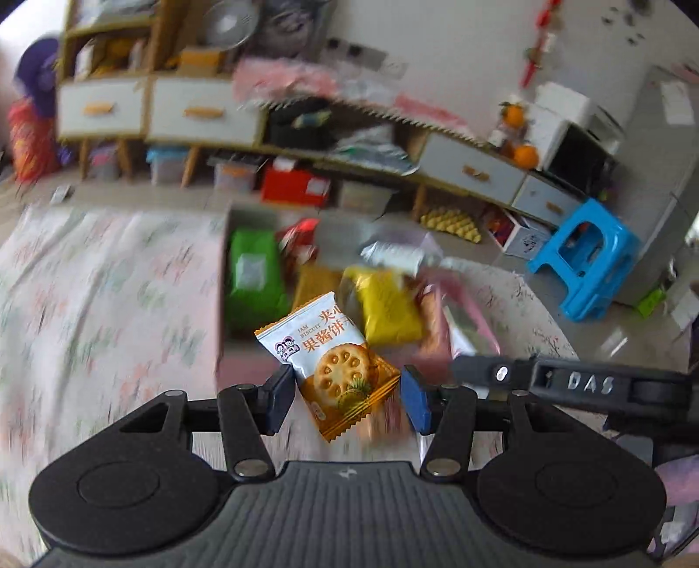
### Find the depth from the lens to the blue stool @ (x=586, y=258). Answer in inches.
52.5

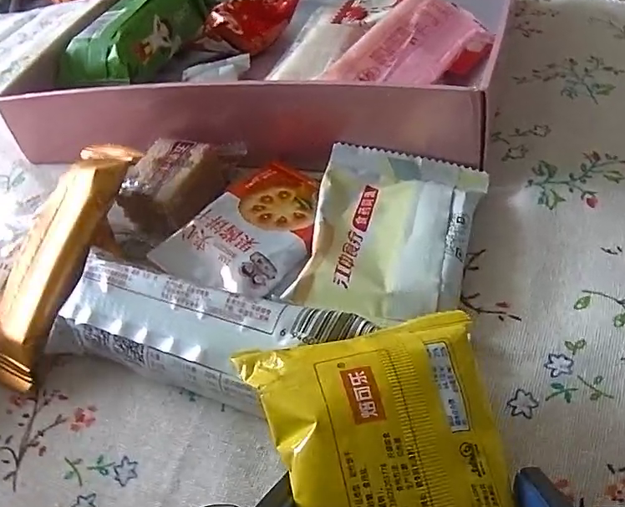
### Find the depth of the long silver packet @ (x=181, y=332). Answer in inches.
7.4

